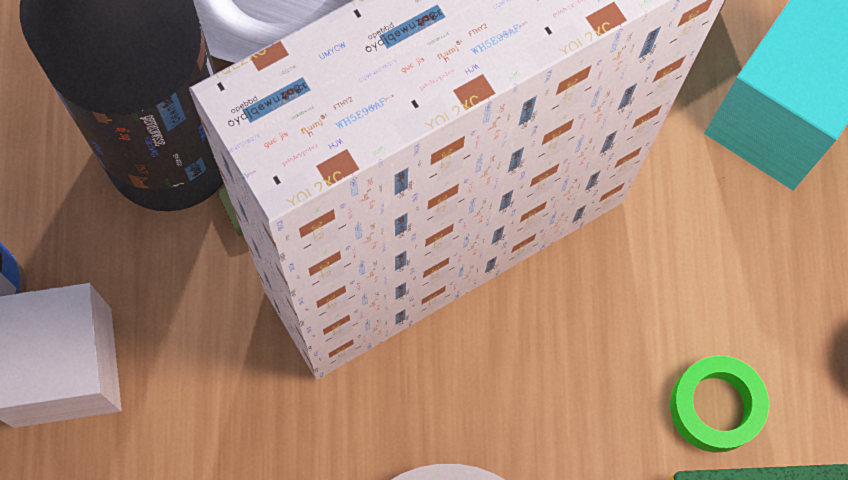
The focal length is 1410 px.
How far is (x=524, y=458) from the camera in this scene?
0.763 meters

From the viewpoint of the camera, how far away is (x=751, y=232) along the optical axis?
0.801m

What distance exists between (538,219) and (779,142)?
0.488 feet

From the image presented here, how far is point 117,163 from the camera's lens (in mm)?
728

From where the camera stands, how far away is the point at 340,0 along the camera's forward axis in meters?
0.831

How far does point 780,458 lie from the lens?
76.6cm

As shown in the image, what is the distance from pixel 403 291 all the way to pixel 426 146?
0.196 metres

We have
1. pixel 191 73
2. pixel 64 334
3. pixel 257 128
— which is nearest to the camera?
pixel 257 128

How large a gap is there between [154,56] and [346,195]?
6.13 inches

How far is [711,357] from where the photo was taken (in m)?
0.761

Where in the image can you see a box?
(434, 147)

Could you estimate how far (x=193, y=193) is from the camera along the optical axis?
0.782 meters

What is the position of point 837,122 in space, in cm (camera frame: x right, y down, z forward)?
(21.3, -6.1, 72.9)

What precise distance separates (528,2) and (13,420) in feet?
1.269

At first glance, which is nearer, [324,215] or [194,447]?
[324,215]

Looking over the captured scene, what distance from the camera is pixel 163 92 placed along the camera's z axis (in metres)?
0.650

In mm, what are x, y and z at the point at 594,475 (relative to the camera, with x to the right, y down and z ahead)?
(92, 127, 761)

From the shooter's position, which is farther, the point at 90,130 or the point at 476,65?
the point at 90,130
